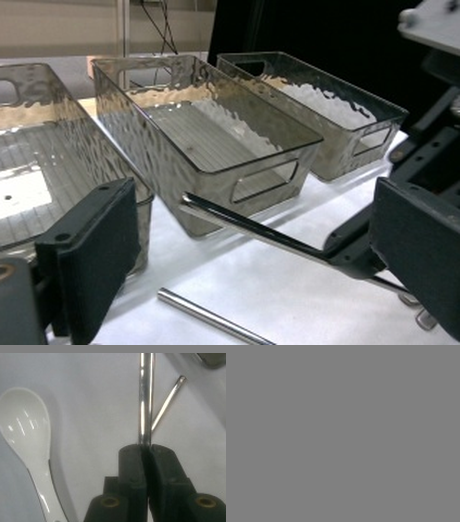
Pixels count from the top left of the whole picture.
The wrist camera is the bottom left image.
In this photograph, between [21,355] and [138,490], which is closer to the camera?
[138,490]

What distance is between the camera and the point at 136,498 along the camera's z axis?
0.07 metres

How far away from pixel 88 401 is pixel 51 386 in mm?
38

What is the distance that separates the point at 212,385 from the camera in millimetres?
209

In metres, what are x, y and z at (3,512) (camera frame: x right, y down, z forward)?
(-0.088, 0.061, 0.192)

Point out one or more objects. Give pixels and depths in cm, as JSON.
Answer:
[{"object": "white ceramic spoon", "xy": [27, 431], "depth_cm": 19.8}]

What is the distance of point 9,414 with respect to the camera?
0.20 metres

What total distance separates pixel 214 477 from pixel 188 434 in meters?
0.04

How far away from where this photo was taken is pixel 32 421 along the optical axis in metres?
0.20

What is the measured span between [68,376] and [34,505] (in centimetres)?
11.8

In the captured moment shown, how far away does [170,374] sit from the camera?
8.47 inches

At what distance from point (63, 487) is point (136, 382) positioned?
0.11 meters

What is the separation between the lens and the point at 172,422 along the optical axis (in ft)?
0.66

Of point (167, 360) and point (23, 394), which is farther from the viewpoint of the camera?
point (167, 360)

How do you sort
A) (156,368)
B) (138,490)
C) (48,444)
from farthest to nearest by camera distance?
(156,368)
(48,444)
(138,490)

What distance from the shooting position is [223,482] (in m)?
0.18

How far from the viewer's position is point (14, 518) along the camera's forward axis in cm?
19.0

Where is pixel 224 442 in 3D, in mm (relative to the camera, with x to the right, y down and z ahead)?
(93, 4, 193)
